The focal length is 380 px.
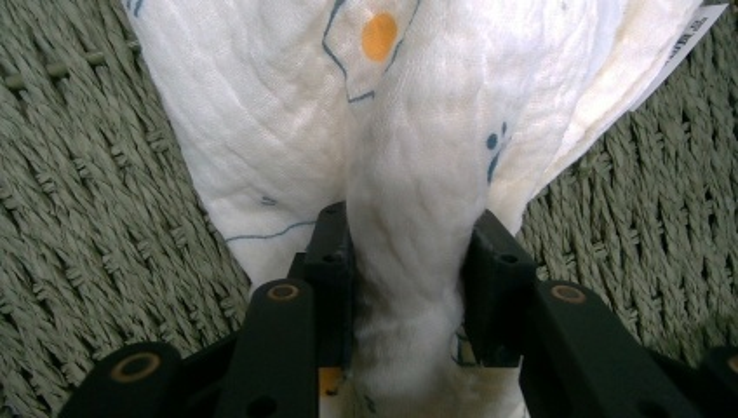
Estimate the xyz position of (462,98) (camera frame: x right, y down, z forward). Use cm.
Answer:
(1.8, -2.2, 7.5)

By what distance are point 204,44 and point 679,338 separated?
0.176 m

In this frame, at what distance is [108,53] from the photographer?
97 millimetres

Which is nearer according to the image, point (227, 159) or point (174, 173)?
point (227, 159)

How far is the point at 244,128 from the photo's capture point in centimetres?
8.5

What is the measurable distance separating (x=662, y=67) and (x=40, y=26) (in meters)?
0.155

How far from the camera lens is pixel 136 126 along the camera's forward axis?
10.1cm

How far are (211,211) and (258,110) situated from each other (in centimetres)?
3.7

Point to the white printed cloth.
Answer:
(418, 114)

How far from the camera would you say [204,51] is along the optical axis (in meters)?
0.082

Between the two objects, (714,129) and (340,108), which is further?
(714,129)

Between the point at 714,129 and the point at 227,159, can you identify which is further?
the point at 714,129

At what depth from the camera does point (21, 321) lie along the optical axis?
0.107 meters

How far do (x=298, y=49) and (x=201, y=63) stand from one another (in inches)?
0.85

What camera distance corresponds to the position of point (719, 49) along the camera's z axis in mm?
115

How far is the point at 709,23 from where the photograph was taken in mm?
91

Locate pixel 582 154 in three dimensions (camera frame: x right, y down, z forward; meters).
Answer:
(0.063, -0.016, 0.110)

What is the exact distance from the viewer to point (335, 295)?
74mm
